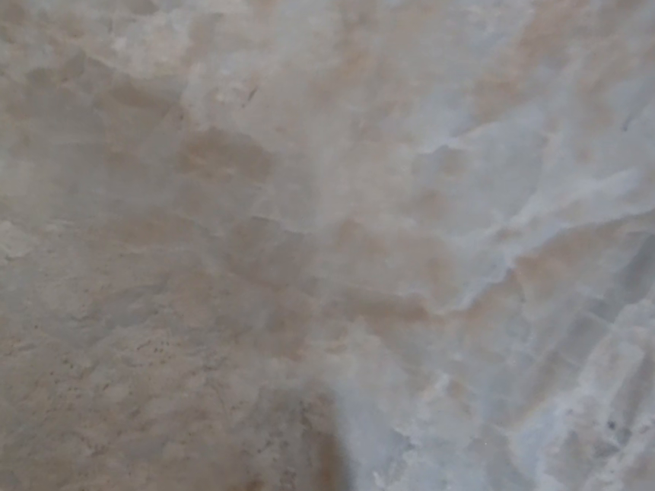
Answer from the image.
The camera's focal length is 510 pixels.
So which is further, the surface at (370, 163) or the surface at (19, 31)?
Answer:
The surface at (370, 163)
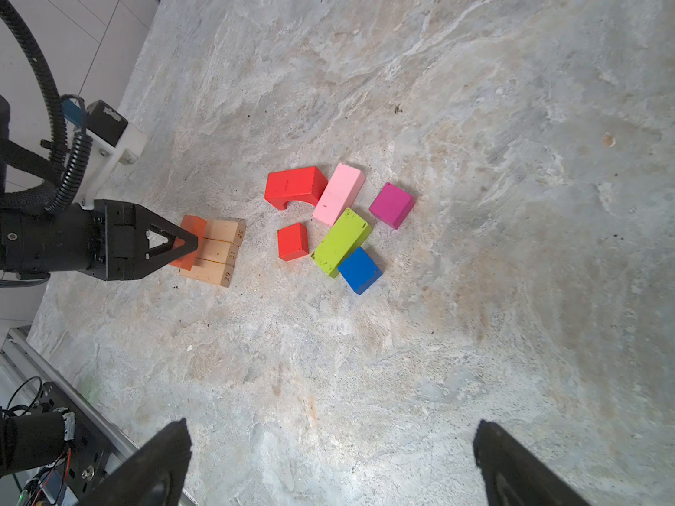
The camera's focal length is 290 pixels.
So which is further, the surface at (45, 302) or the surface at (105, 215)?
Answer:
The surface at (45, 302)
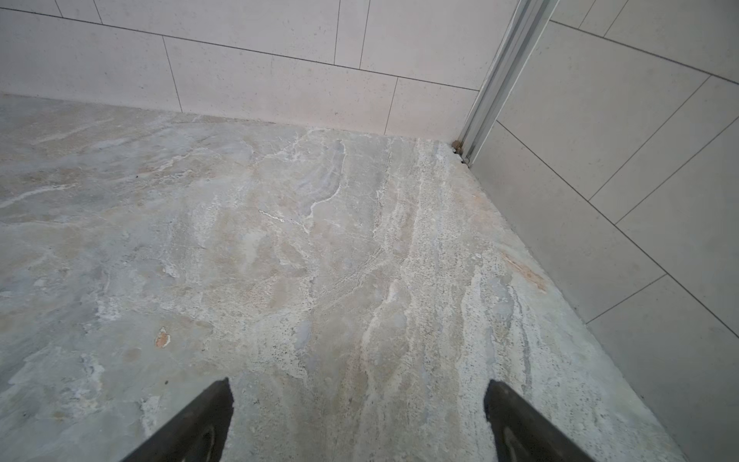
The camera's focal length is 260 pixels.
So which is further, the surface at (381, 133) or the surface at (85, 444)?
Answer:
The surface at (381, 133)
